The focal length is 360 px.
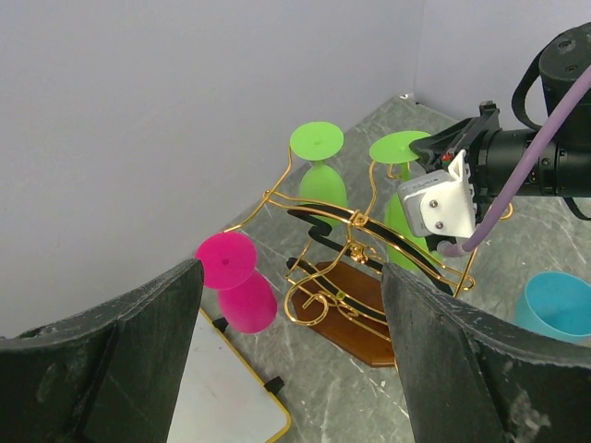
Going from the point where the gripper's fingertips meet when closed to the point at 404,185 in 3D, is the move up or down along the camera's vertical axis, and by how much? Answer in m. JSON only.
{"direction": "up", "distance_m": 0.049}

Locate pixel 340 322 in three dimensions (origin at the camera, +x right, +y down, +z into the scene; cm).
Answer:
(7.8, 16.9, 61.9)

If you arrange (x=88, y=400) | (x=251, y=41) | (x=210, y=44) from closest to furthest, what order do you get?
(x=88, y=400)
(x=210, y=44)
(x=251, y=41)

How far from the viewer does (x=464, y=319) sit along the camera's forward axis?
0.093m

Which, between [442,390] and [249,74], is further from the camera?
[249,74]

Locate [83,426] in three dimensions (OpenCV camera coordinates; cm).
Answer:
(-4.1, 3.9, 7.0)

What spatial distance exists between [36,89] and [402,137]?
1.473 ft

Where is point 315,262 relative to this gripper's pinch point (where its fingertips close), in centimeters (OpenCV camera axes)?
(4.0, 5.7, 56.1)

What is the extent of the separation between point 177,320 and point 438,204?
0.223 metres

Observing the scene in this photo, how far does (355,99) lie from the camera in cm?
86.5

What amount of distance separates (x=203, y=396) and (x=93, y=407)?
1.677 feet

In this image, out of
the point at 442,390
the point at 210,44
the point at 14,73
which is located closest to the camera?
the point at 442,390

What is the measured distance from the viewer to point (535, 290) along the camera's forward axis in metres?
0.475

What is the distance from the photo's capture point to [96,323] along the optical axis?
0.265ft

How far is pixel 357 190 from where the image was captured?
2.626 ft

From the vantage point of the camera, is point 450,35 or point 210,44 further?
point 450,35

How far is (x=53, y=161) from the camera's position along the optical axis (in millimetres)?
488

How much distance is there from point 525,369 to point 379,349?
0.562m

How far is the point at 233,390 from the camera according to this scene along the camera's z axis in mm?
543

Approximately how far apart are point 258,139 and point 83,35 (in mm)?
353

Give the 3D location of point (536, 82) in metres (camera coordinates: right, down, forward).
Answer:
(0.492, -0.288, 0.728)

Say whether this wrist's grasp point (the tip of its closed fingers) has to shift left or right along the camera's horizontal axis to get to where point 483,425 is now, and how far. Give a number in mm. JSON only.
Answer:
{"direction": "right", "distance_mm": 35}

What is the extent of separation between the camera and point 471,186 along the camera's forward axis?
30.7cm

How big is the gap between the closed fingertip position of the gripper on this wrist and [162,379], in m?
0.066

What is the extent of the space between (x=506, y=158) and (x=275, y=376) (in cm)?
47.6

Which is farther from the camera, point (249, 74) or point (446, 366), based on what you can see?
point (249, 74)

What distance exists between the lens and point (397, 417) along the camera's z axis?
20.96 inches
